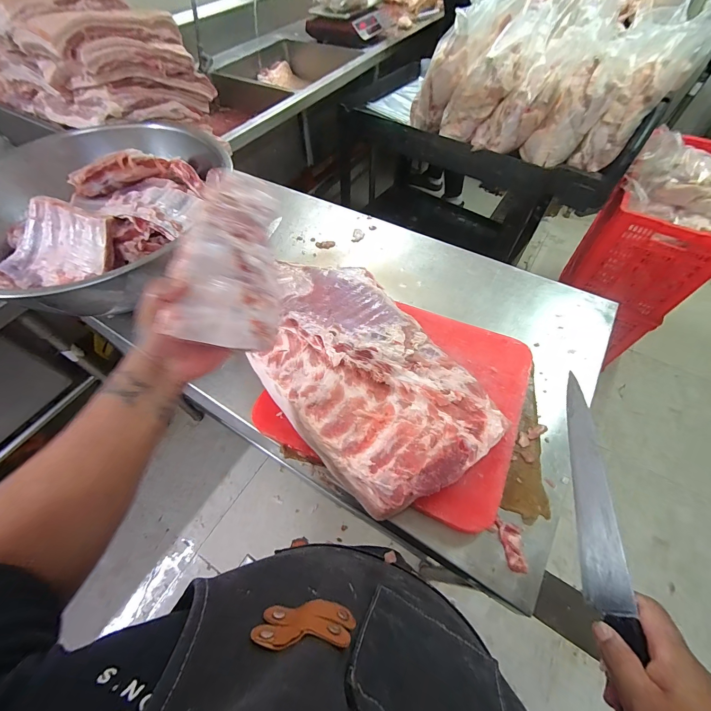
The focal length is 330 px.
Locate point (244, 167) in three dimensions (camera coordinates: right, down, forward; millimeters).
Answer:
(-405, -689, 1200)

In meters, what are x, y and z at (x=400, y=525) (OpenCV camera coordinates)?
(0.068, 0.256, 0.495)

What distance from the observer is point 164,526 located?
4.230 feet

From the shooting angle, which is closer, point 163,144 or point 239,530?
point 163,144

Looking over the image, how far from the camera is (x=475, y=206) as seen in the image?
2.354 meters

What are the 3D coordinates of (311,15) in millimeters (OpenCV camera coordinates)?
(-214, -1661, 1602)

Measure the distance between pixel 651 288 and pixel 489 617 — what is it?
1.329 m

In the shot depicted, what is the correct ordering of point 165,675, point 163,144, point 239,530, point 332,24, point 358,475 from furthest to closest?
1. point 332,24
2. point 239,530
3. point 163,144
4. point 358,475
5. point 165,675

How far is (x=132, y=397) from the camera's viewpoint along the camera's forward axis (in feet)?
1.107

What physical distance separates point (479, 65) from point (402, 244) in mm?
783

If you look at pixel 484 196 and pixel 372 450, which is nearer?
pixel 372 450

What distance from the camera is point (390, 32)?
5.599 feet

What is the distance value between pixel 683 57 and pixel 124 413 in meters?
1.590

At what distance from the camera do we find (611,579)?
31.8cm

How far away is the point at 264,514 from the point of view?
1335 millimetres

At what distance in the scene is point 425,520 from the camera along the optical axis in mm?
489

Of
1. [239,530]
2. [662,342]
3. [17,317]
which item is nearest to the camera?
[17,317]

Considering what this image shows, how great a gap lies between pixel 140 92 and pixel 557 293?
42.46 inches

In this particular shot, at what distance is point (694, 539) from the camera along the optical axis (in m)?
1.246

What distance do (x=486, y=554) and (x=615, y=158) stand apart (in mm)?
1286

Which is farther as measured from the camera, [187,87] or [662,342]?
[662,342]

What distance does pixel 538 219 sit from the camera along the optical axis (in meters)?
1.733

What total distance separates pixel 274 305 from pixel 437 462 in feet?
0.970
